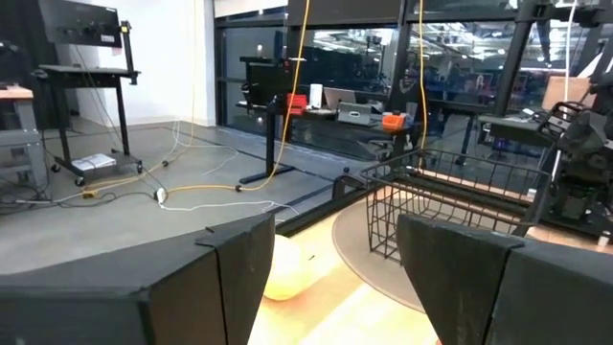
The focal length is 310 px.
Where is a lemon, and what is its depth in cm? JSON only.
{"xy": [287, 273], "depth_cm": 38.1}
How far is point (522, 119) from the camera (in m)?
1.117
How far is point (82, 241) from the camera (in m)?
1.965
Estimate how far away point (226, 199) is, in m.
2.745
